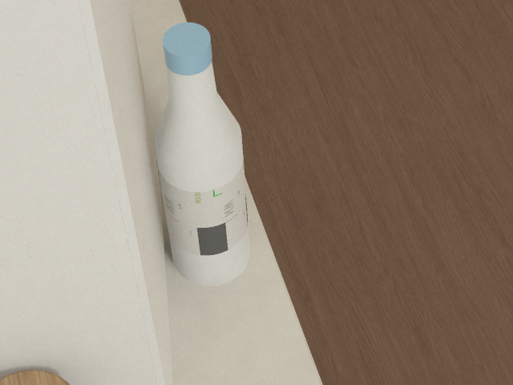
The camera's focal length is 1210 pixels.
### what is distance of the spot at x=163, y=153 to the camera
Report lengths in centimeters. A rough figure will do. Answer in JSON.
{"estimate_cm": 82}

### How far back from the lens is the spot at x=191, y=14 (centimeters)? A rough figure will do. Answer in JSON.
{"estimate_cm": 218}

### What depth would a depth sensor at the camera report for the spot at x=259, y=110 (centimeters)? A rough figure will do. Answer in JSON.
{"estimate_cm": 203}

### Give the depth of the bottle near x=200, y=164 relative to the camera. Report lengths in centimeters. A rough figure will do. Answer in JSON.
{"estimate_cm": 81}

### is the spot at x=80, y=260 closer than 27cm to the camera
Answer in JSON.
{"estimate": false}

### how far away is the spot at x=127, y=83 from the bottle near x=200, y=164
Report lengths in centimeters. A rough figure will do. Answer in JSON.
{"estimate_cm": 12}

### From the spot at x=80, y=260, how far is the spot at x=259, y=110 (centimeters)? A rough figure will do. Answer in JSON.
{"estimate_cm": 139}

